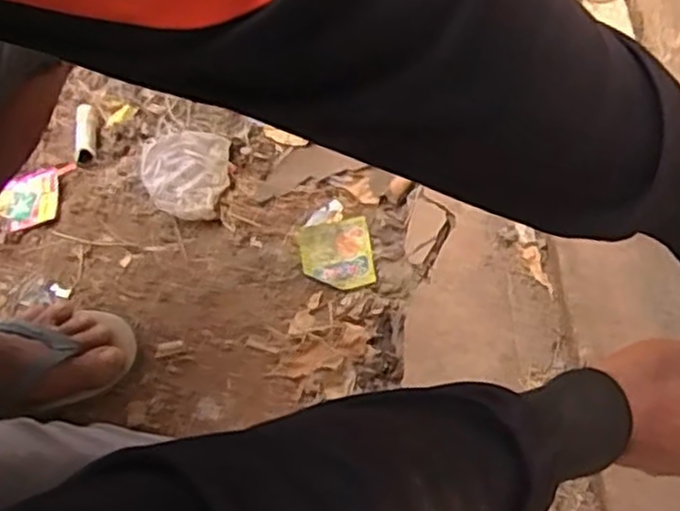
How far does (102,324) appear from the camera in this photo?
2.518 ft

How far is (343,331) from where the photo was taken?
28.69 inches

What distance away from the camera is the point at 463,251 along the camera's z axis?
0.71 meters

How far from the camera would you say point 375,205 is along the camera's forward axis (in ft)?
2.59

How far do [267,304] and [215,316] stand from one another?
0.179 ft

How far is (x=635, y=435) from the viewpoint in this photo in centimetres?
40.6

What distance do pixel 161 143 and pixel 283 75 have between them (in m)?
0.65

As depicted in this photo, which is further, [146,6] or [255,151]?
[255,151]

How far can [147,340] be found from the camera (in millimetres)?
766

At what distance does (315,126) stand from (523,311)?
16.57 inches

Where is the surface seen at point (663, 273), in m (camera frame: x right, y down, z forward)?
(0.274, 0.016, 0.593)

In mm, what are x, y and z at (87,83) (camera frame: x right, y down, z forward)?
(-327, -223, 982)

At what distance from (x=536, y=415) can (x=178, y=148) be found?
0.61 meters

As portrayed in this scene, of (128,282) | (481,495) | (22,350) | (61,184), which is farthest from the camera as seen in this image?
(61,184)

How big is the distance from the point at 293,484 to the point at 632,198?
18.7 centimetres

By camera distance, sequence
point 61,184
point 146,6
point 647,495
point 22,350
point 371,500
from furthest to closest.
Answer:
1. point 61,184
2. point 22,350
3. point 647,495
4. point 371,500
5. point 146,6

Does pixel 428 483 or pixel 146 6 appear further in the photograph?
pixel 428 483

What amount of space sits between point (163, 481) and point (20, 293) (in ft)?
2.02

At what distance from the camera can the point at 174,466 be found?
0.921 ft

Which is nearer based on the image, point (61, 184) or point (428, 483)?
point (428, 483)

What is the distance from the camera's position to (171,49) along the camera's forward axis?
9.98 inches

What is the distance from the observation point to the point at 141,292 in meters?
0.81

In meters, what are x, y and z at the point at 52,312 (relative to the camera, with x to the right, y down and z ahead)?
(-0.297, 0.060, 0.784)
